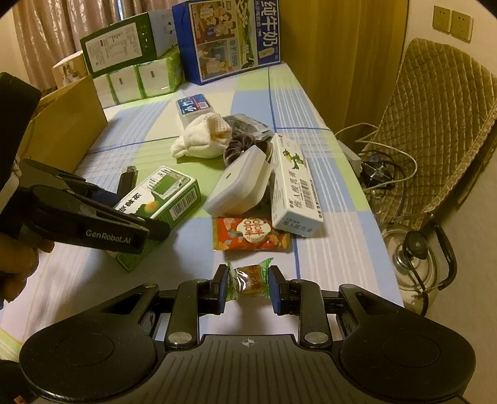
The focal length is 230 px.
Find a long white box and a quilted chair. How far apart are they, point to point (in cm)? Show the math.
Long white box: at (295, 186), depth: about 21.2 cm
Quilted chair: at (435, 124), depth: about 45.5 cm
Gap in the image plane: about 53.1 cm
Depth gap = 45.5 - 21.2 = 24.3 cm
Total distance = sqrt(gap in the image plane^2 + depth gap^2) = sqrt(53.1^2 + 24.3^2) = 58.4 cm
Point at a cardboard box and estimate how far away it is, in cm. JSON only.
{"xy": [65, 130], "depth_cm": 28.9}
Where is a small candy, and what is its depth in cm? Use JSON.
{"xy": [248, 281], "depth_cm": 14.0}
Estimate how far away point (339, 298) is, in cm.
8.7
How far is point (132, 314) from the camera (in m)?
0.064
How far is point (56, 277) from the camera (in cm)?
19.7
